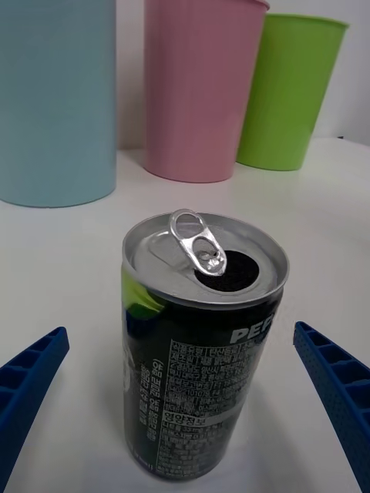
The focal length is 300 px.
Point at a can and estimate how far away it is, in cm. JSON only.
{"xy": [196, 313], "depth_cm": 7.9}
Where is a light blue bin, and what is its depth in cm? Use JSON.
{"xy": [58, 75], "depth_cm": 27.4}
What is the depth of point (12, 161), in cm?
30.8
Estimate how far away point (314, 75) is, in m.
0.466
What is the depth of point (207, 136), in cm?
41.8
